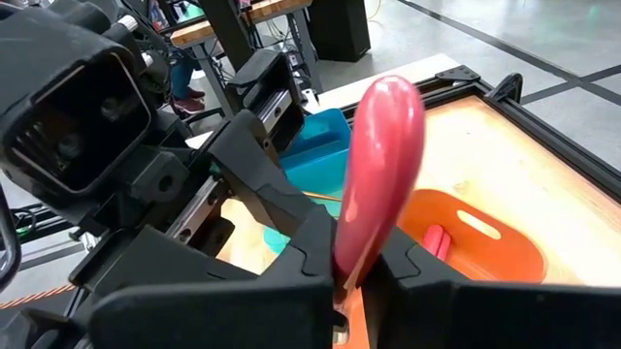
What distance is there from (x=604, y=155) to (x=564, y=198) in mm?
1453

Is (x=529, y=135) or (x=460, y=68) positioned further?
(x=460, y=68)

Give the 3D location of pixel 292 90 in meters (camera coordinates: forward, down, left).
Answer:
(0.190, -0.051, 0.009)

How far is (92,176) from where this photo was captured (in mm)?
116

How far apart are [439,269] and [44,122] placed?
0.12 metres

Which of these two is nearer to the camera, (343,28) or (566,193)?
(566,193)

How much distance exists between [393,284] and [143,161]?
112 millimetres

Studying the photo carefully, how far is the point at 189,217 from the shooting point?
0.14 metres

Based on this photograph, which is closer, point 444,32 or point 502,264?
point 502,264

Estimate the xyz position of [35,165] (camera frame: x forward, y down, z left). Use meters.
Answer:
(0.098, -0.003, 0.085)

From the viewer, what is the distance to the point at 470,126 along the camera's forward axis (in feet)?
1.72

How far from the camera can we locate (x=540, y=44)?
87.84 inches

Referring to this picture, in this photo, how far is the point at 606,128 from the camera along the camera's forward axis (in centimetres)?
150.9

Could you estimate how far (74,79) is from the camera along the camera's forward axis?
0.10 metres

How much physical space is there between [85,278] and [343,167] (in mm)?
397

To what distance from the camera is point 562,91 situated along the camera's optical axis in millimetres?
1792

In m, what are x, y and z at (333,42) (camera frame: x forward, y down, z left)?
(2.877, -1.213, -0.232)

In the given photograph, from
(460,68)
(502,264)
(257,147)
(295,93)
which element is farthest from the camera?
(460,68)

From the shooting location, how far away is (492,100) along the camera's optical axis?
53.3cm

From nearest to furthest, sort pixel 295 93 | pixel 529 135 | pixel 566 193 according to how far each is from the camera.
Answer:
pixel 295 93 < pixel 566 193 < pixel 529 135

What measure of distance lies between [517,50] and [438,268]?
9.192ft

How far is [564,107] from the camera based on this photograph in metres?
1.69
